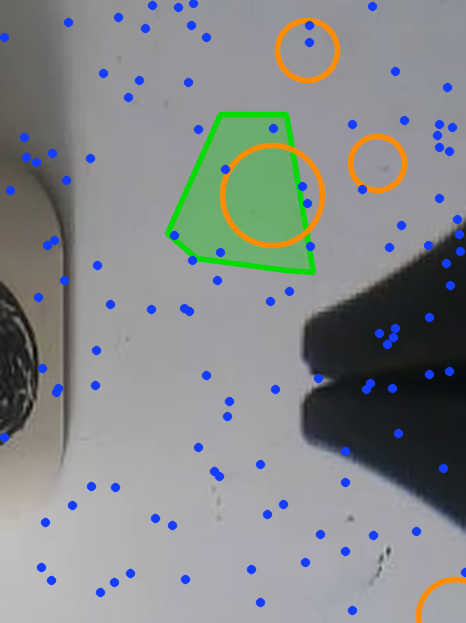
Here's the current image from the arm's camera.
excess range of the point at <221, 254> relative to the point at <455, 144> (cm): 7.0
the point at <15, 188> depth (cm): 45.6
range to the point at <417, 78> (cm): 33.6
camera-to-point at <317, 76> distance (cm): 36.4
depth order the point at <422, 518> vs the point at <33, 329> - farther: point at <33, 329>
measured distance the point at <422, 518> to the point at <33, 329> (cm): 18.0
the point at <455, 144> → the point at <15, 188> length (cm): 19.5
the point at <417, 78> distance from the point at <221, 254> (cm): 9.3
